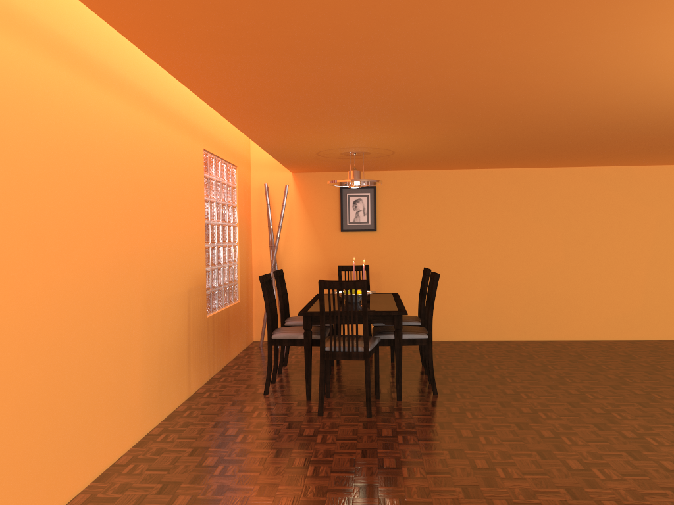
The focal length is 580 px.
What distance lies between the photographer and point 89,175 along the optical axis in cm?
254

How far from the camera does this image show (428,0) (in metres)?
1.66

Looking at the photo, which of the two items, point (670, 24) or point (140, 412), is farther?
point (140, 412)

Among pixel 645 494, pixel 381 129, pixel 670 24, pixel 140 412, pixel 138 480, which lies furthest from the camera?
pixel 381 129

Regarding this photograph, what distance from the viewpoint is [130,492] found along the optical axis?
2.42 meters

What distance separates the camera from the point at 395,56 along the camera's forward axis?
217 cm

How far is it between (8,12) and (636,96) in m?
2.71

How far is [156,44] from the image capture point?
199cm

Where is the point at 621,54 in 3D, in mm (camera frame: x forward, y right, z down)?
(2179, 1060, -738)

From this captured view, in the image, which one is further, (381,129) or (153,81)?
(381,129)

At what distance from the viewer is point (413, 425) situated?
127 inches

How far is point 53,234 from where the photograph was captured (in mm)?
2250

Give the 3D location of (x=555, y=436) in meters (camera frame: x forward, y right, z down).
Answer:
(3.03, 1.14, 0.95)

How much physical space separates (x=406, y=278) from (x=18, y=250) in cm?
427

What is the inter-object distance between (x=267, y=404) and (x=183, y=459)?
3.10 feet

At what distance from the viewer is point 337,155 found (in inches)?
186

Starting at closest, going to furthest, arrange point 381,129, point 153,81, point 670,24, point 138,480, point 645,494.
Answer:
point 670,24 → point 645,494 → point 138,480 → point 153,81 → point 381,129

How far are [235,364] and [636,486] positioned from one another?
3.23 meters

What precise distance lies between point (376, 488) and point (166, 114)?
2428mm

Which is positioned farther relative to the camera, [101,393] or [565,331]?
[565,331]

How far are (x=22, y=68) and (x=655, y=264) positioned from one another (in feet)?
18.5

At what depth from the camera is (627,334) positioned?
576 cm

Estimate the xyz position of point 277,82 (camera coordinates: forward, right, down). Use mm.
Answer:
(2499, -255, -728)
